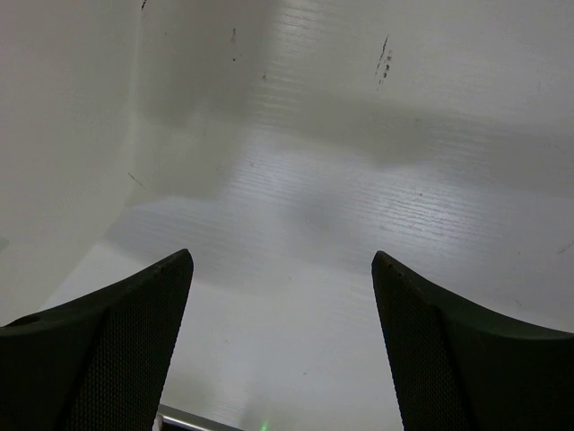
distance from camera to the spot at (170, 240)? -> 23.6cm.
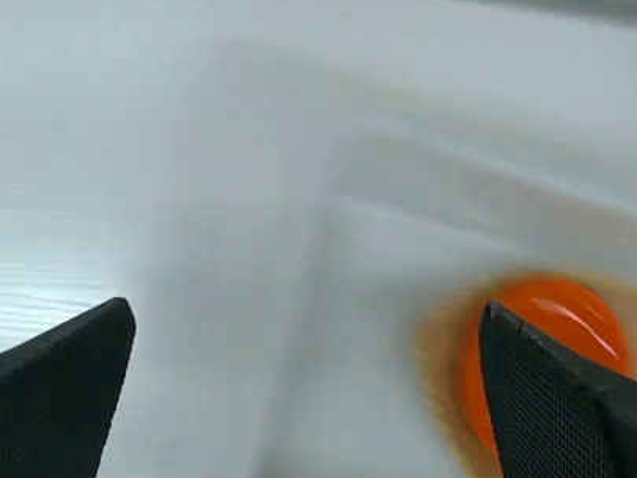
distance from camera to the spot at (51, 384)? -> 10.5cm.
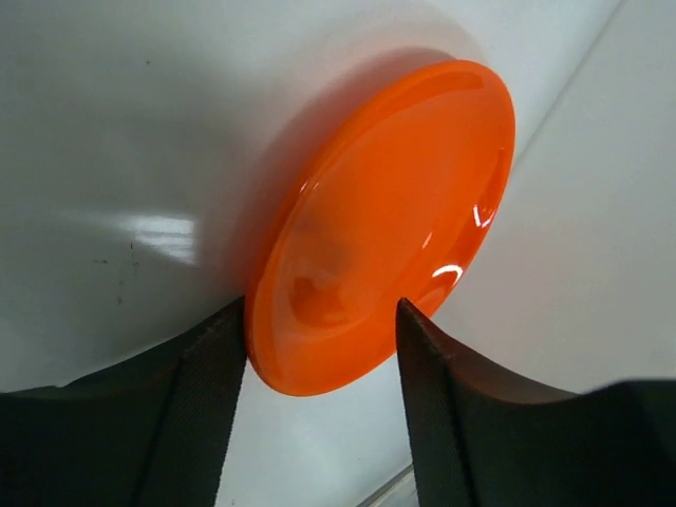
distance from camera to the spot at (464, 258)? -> 21.3cm.
